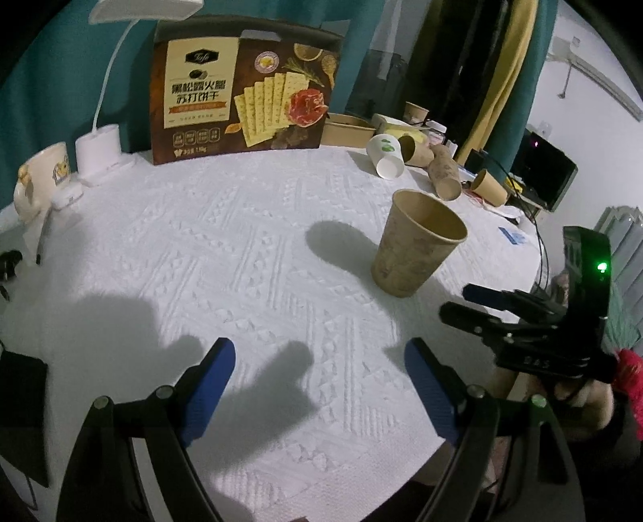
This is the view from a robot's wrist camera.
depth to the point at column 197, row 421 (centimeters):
6.8
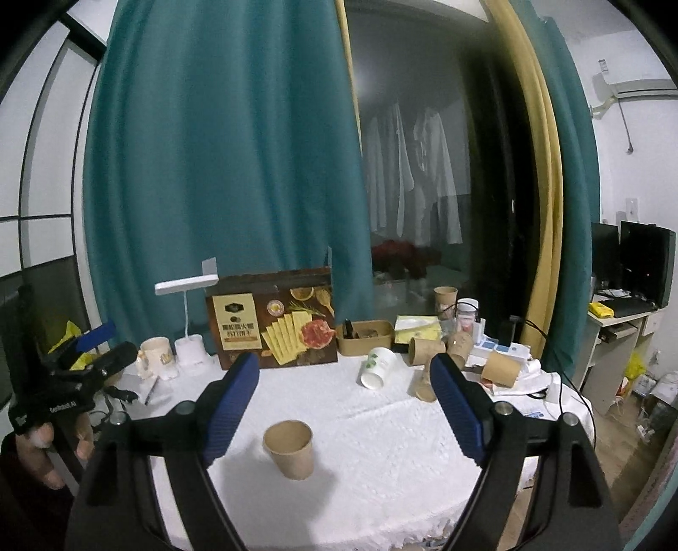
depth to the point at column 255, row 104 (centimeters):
60.8
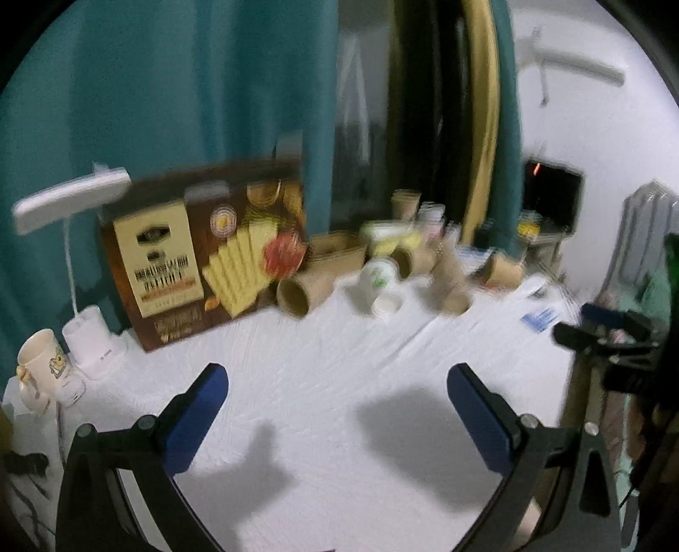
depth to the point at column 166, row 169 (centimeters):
35.1
